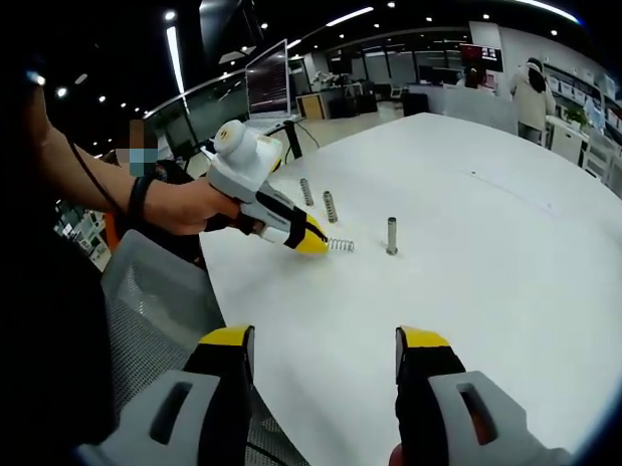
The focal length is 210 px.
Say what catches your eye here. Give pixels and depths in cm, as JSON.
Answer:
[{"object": "spring", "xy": [342, 246], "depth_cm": 32.1}, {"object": "bare pin", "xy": [391, 236], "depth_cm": 26.6}, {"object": "monitor", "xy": [266, 87], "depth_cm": 56.0}]

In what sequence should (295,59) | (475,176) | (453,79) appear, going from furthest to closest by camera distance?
1. (295,59)
2. (453,79)
3. (475,176)

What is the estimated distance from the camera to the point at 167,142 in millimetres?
4462

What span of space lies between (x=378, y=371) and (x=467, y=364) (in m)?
0.098

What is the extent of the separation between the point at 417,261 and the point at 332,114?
4.979 metres

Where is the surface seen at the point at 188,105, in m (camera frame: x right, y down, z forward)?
(-3.314, -3.405, 4.248)

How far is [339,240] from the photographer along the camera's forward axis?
0.332 m

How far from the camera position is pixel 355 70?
4.206m

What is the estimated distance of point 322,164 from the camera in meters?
0.592

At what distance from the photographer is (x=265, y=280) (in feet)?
1.014

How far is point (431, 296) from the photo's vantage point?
0.217 m

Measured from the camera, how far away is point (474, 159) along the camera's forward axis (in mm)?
433

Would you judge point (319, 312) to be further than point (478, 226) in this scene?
No

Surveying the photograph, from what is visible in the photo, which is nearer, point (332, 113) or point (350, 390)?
point (350, 390)

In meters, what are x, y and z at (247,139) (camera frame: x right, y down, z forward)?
(-0.062, -0.091, 0.185)

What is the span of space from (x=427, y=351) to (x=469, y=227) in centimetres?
29.6

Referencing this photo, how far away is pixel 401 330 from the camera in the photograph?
0.094m

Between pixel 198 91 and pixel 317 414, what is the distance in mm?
6408
